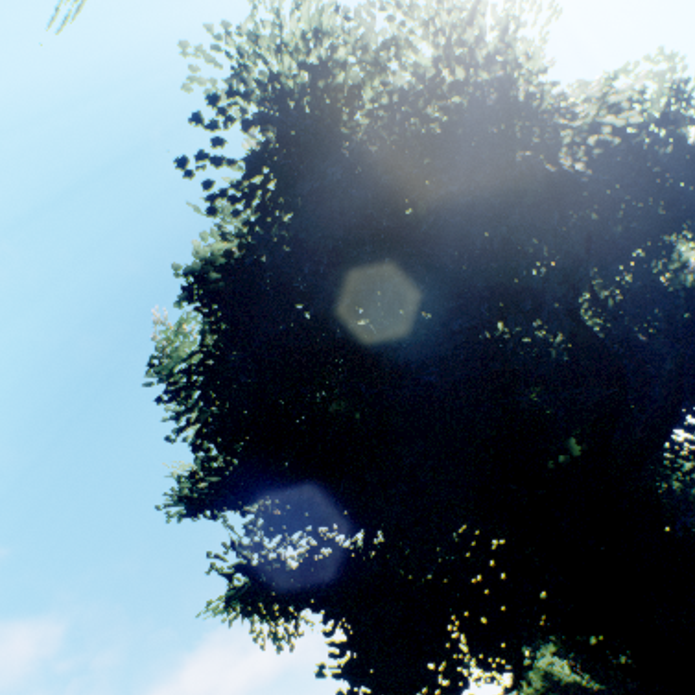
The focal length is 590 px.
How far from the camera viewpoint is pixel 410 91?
16.1m

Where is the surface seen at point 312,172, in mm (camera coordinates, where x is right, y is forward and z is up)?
(-869, 14932, 4224)

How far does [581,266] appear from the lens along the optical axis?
1781 cm

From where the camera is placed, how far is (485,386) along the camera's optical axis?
1913 centimetres

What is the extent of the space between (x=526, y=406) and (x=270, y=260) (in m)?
9.13

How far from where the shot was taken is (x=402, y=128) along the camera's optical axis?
12510 millimetres

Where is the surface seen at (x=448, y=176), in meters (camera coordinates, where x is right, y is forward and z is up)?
(2.05, 12.38, 3.42)

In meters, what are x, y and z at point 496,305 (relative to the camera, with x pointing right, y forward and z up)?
(4.75, 19.05, 1.28)

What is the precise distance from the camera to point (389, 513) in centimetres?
2045

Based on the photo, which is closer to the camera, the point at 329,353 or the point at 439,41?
the point at 439,41

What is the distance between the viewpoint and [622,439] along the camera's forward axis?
21616 millimetres

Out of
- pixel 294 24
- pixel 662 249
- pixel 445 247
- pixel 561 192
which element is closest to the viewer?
pixel 294 24

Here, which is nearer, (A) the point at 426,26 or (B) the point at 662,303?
(A) the point at 426,26

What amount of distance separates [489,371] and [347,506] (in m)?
8.33

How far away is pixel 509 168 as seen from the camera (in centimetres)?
1346

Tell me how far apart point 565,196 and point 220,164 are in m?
12.2

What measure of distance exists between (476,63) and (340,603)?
1631cm

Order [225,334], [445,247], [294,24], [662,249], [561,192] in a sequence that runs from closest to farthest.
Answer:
[294,24]
[445,247]
[662,249]
[561,192]
[225,334]

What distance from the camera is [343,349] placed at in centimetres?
1914

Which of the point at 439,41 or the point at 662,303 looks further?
the point at 662,303

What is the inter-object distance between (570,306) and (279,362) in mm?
9603

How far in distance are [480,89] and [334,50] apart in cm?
759

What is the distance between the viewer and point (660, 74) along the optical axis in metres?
21.6
